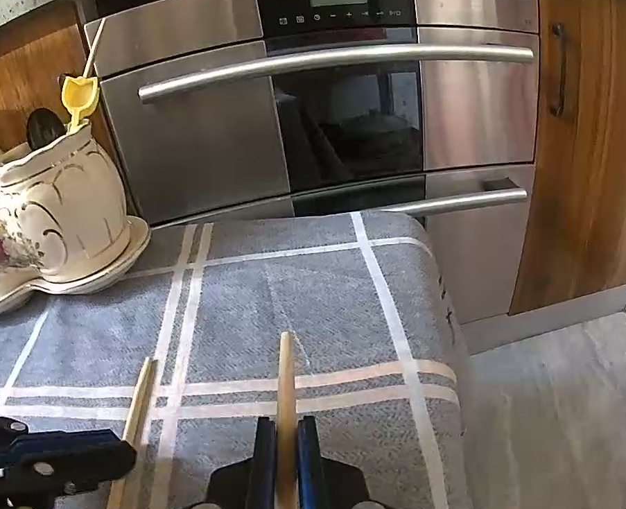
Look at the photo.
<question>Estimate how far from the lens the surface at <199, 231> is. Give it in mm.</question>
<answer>340</answer>
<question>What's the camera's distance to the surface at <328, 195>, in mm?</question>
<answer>587</answer>
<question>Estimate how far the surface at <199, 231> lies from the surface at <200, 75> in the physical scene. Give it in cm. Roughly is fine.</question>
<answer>20</answer>
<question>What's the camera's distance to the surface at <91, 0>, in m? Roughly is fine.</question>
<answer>0.40</answer>
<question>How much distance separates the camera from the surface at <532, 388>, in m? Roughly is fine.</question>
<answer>0.76</answer>
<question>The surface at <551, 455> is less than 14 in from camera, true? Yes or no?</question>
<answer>no</answer>
